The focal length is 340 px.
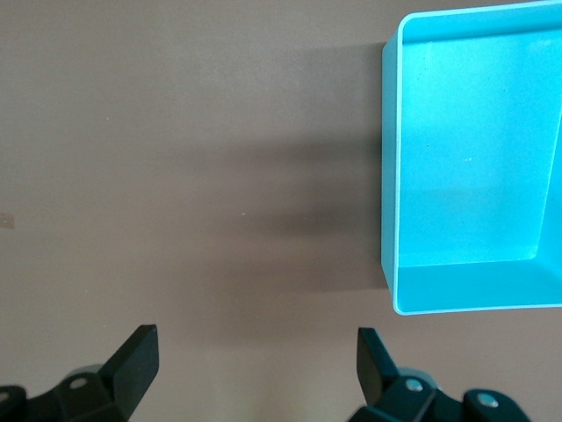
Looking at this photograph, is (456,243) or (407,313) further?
(456,243)

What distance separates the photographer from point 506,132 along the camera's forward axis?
1.410 feet

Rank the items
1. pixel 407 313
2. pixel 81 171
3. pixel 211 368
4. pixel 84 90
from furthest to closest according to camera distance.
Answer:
pixel 211 368, pixel 81 171, pixel 84 90, pixel 407 313

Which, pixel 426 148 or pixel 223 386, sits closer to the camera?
pixel 426 148

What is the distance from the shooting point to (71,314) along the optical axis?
20.68 inches

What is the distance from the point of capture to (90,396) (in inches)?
3.96

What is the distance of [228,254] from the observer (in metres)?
0.49

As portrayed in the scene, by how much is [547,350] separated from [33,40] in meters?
0.83

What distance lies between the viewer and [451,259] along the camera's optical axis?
0.48 metres

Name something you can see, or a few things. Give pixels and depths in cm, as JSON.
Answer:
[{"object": "table", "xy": [176, 176], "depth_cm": 45.5}, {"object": "blue box", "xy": [391, 176], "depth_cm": 37.6}]

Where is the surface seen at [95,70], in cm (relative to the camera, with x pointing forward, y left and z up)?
(41.8, 23.4, 17.6)

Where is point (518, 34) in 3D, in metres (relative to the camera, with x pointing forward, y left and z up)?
(0.396, -0.277, 0.209)

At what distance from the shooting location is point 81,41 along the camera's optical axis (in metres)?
0.41

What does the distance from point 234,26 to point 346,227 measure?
0.949 ft

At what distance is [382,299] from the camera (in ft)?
1.65

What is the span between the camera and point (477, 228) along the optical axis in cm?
46.7

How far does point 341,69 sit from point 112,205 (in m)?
0.35

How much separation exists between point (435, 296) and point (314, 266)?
162 mm
